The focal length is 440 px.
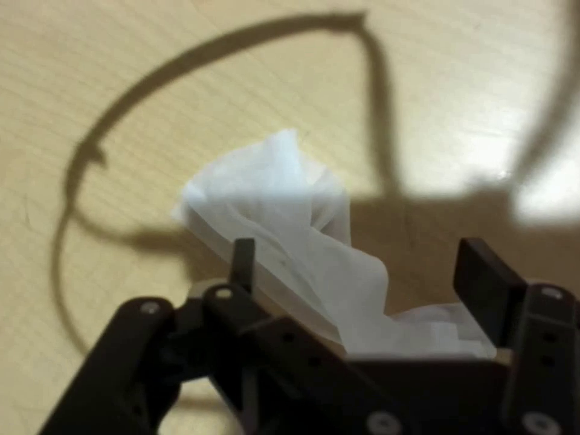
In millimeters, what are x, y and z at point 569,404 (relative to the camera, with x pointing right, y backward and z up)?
(45, -74, -31)

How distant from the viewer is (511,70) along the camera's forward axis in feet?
0.626

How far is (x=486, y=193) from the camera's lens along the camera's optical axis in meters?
0.194

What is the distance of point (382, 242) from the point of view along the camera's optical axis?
205 millimetres

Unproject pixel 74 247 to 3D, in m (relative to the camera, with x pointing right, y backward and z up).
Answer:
(-0.119, -0.242, -0.017)

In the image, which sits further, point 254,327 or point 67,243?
point 67,243

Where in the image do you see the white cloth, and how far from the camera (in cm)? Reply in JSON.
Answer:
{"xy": [305, 248], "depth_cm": 20.6}

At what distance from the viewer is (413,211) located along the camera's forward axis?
0.201 metres

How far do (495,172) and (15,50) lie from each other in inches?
10.34

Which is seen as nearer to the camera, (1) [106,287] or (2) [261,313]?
(2) [261,313]

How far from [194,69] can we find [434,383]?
18.9 cm

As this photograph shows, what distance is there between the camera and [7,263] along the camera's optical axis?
251 mm

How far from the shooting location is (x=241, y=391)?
102 millimetres

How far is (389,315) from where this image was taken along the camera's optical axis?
0.204m

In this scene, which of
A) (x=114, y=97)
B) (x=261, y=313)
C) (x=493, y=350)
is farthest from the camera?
(x=114, y=97)

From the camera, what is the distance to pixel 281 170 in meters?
0.209

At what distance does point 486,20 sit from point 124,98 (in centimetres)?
17.8

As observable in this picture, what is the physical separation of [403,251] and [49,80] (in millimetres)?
212
